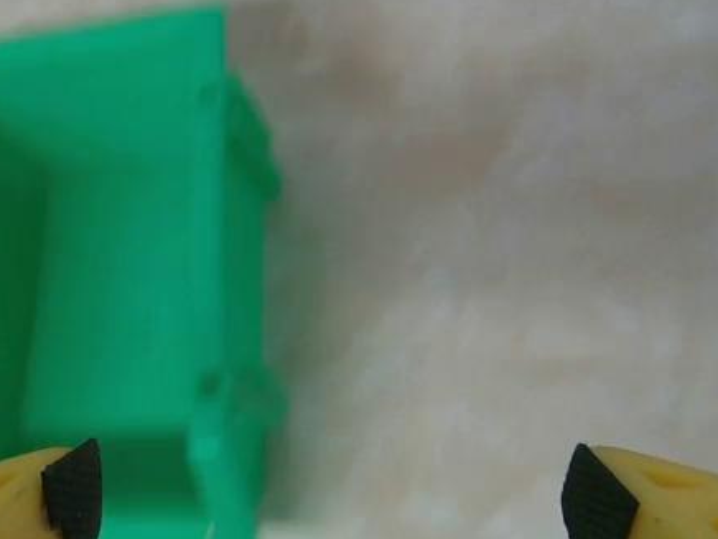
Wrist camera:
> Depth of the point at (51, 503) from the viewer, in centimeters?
Depth: 8.0 centimeters.
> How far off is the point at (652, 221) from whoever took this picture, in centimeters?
Close to 24.4 centimeters.
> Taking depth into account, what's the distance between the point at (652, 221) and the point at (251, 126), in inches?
Just about 6.0 inches.
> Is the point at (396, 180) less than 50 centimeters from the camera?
yes
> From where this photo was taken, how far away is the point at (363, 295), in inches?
The point at (363, 295) sits about 9.9 inches away.
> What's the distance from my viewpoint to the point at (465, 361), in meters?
The camera is 0.240 meters from the point at (465, 361).
